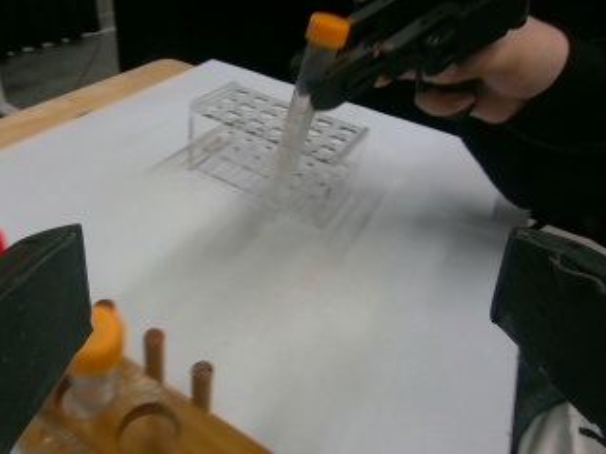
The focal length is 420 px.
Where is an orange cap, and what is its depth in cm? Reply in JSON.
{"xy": [328, 27], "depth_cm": 21.2}
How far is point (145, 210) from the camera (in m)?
0.38
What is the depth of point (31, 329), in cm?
6.7
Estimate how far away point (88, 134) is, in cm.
47.0
